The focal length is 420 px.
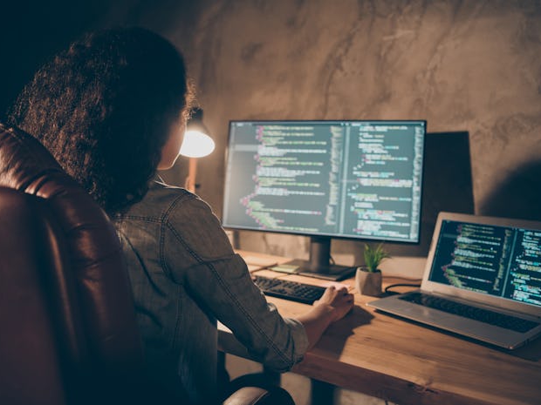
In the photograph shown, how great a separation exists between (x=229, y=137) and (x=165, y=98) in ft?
2.66

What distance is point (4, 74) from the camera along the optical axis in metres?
2.20

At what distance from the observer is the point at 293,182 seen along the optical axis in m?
1.49

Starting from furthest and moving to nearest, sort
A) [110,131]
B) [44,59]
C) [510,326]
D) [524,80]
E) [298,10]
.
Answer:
[44,59], [298,10], [524,80], [510,326], [110,131]

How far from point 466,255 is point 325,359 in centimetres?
58

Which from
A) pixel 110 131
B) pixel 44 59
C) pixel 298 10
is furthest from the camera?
pixel 44 59

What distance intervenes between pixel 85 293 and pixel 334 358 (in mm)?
539

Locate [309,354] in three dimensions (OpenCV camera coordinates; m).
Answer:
(0.08, 0.30, 0.85)

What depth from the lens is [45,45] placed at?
2281mm

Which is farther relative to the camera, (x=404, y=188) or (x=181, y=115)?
(x=404, y=188)

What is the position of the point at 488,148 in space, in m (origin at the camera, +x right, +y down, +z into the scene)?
(0.70, -0.17, 1.37)

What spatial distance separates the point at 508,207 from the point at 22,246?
1.35m

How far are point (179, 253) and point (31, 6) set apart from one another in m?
2.18

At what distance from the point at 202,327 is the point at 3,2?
222 cm

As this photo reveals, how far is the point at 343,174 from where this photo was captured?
1.42 metres

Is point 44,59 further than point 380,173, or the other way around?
point 44,59

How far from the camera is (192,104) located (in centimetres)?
94

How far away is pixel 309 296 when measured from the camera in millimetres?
1145

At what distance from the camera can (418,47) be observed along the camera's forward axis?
1.47 metres

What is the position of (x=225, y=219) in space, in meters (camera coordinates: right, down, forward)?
(-0.17, 0.07, 1.60)

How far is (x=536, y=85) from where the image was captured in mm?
1293

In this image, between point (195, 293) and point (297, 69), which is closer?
point (195, 293)

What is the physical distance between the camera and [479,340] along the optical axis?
35.5 inches
